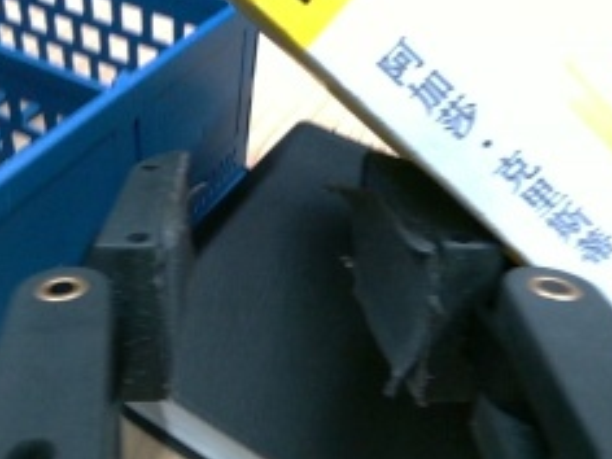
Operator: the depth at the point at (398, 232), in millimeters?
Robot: 90 mm
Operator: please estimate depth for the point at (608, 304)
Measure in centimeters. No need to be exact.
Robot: 7 cm
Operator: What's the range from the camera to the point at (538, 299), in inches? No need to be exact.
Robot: 3 in
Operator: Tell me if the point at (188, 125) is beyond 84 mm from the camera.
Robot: yes
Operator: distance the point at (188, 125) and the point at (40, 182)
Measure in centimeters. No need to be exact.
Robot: 8 cm
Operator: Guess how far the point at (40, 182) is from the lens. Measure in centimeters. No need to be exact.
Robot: 14 cm
